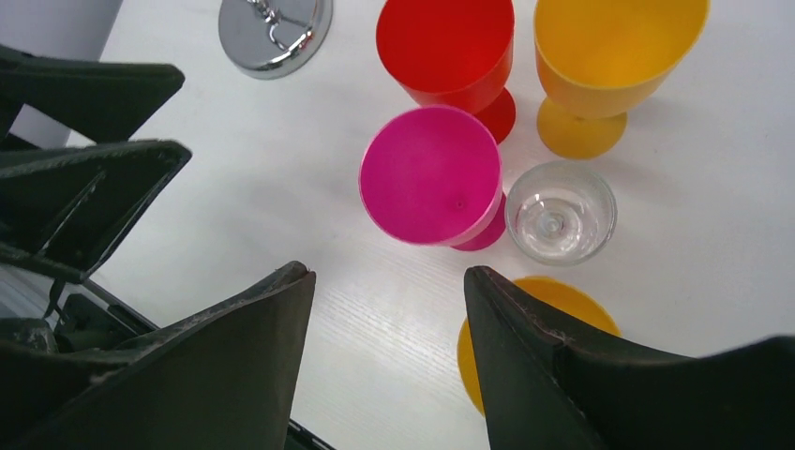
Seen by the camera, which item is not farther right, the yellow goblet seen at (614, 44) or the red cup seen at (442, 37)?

the red cup

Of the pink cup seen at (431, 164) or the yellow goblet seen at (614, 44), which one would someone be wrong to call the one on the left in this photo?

the yellow goblet

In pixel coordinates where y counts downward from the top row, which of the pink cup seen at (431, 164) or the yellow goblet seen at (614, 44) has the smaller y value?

the yellow goblet

